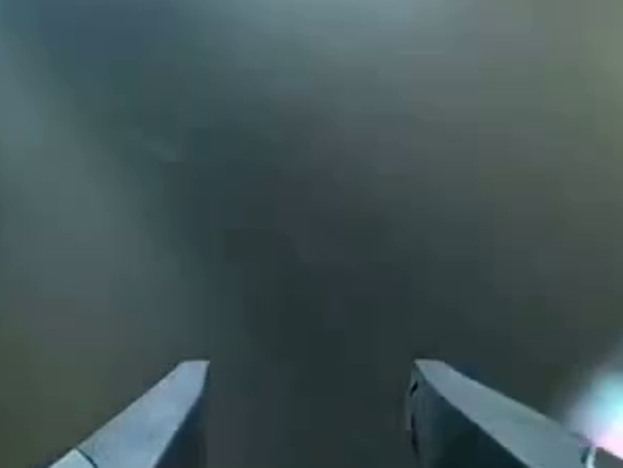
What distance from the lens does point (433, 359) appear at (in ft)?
0.875

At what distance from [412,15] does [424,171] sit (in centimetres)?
8.7

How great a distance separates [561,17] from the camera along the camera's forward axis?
347 millimetres

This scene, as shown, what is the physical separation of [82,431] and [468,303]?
0.521ft

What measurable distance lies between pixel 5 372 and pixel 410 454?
0.157 meters

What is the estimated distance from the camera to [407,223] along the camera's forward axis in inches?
11.48

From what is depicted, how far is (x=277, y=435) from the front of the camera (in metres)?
0.249

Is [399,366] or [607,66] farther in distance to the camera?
[607,66]

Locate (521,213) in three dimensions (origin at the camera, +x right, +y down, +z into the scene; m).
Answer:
(0.088, -0.009, 0.298)

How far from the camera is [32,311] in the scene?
261 millimetres

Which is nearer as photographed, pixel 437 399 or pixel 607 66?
pixel 437 399

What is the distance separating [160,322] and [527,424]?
0.202 metres

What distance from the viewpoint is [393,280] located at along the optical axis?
0.280 metres

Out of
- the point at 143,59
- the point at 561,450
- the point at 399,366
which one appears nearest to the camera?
the point at 561,450

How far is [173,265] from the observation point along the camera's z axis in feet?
0.901

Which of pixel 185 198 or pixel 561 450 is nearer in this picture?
pixel 561 450

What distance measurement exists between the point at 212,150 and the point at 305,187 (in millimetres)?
44

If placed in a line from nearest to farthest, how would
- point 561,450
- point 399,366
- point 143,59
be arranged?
point 561,450, point 399,366, point 143,59

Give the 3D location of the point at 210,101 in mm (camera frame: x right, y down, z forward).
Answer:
(-46, -60, 311)

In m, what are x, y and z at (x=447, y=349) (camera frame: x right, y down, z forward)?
(0.053, 0.045, 0.269)

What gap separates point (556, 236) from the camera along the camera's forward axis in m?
0.294

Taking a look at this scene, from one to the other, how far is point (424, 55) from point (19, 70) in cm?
19.0

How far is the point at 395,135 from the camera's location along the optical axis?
12.20 inches
